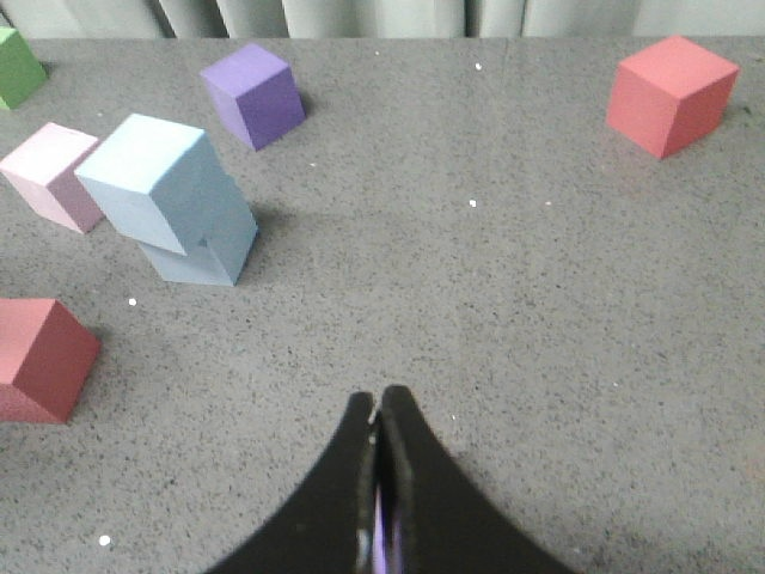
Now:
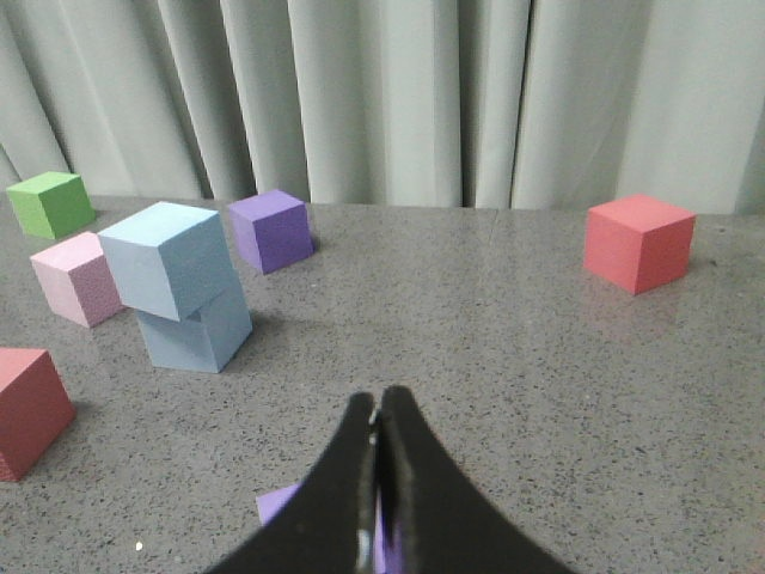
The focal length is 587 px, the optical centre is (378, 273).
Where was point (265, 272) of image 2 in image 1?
[257, 148]
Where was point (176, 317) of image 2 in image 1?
[182, 252]
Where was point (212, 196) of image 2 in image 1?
[173, 35]
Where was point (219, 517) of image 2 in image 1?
[268, 450]
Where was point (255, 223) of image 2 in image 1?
[238, 99]
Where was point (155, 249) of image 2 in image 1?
[146, 195]
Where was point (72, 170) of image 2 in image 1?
[4, 13]
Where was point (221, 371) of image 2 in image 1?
[236, 283]
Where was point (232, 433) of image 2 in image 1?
[262, 357]
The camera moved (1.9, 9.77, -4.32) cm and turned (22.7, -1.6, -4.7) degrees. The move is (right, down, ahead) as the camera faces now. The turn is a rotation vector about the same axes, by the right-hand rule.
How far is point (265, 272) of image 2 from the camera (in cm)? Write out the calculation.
Same point in image 1: (257, 148)
Lens distortion: small
Without the rotation = (257, 148) rotated by (-22.7, 1.6, 4.7) degrees = (276, 375)
Shift in y = 375 - 272 = 103 px
Pixels from centre = 375 - 273 = 102 px
Depth = (focal length * move down - pixels from centre * move ahead) / shift = (587 * 9.77 - 102 * (-4.32)) / 103 = (5734.99 - (-440.64)) / 103 = 6175.63 / 103 = 60.0 cm
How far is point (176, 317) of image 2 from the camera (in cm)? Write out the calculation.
Same point in image 1: (182, 252)
Lens distortion: small
Without the rotation = (182, 252) rotated by (-22.7, 1.6, 4.7) degrees = (181, 476)
Shift in y = 476 - 317 = 159 px
Pixels from centre = 476 - 273 = 203 px
Depth = (focal length * move down - pixels from centre * move ahead) / shift = (587 * 9.77 - 203 * (-4.32)) / 159 = (5734.99 - (-876.96)) / 159 = 6611.95 / 159 = 41.6 cm
